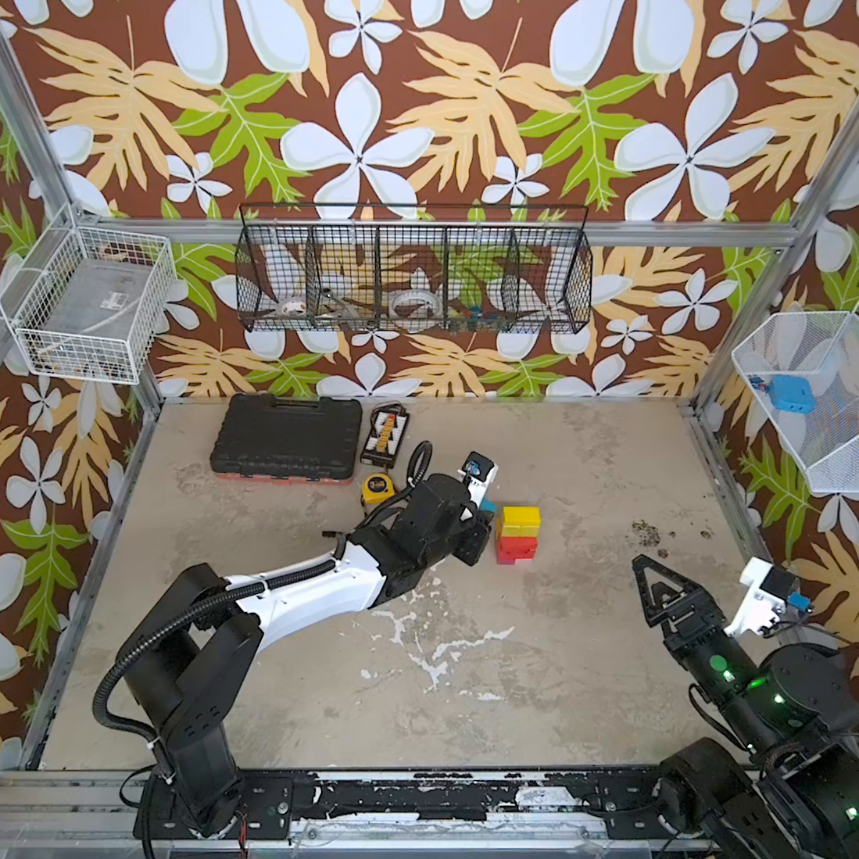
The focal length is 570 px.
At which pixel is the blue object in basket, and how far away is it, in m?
(789, 391), 0.878 m
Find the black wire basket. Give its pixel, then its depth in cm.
(358, 266), 100.6 cm
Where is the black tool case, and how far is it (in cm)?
(270, 438), 110.5 cm
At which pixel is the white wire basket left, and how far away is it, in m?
(88, 302), 0.869 m
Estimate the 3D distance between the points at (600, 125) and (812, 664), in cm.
75.0
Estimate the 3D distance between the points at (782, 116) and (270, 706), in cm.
113.5
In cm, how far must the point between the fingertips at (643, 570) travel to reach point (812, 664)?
19.8
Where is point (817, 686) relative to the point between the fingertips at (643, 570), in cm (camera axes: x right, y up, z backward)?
6.2, -5.9, 19.3
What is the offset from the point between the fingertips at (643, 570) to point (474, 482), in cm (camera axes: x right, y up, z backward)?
-18.8, 10.1, -7.6
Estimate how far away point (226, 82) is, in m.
0.79
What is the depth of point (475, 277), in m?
1.02
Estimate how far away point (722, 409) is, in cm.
120.6
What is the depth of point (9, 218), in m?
0.81
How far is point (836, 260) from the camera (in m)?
0.89
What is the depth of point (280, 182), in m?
0.90
